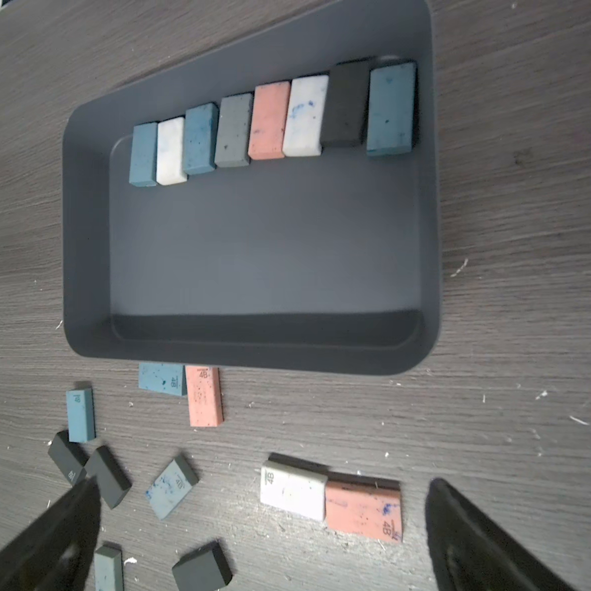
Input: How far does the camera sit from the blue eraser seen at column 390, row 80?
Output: Approx. 20 centimetres
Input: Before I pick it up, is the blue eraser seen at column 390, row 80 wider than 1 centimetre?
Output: Yes
